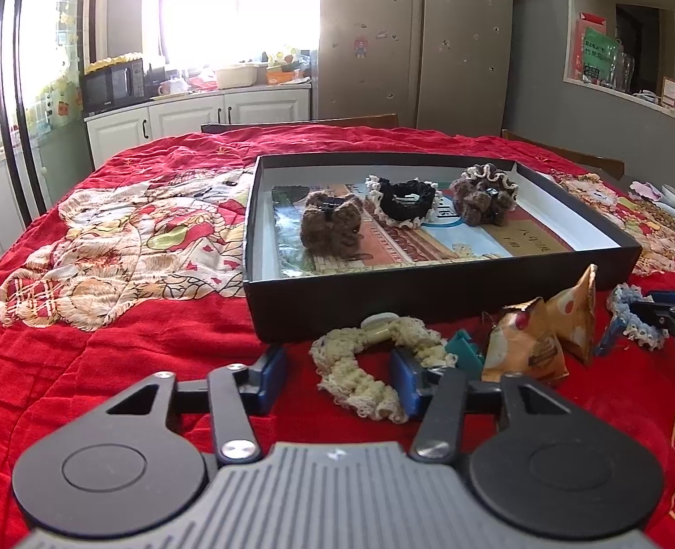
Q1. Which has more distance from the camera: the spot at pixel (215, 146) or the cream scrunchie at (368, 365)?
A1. The spot at pixel (215, 146) is the farther one.

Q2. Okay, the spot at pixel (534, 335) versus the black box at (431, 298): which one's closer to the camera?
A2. The spot at pixel (534, 335) sits closer.

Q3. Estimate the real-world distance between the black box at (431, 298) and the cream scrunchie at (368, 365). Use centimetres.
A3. About 4.9 cm apart.

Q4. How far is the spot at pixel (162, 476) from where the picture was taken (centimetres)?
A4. I'd estimate 4.7 cm.

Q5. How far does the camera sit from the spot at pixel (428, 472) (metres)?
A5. The spot at pixel (428, 472) sits about 0.052 m away.

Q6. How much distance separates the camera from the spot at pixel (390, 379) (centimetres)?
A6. The depth is 14.7 cm.

